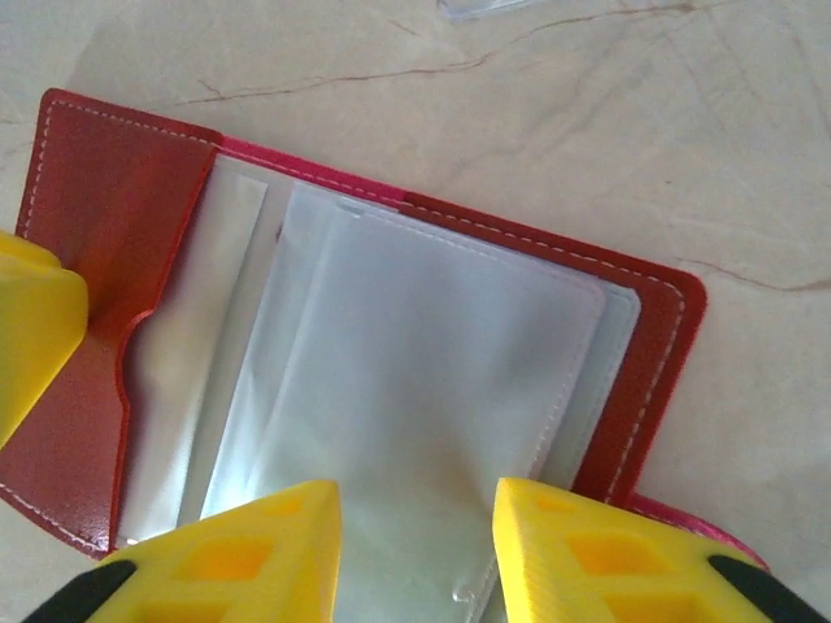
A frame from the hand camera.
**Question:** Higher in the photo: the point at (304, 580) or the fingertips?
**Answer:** the fingertips

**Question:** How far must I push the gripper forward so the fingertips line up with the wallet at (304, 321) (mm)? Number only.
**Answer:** 29

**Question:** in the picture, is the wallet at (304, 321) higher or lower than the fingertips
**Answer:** higher

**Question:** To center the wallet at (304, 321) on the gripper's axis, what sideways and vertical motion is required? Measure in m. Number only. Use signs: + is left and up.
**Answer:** +0.024, +0.023

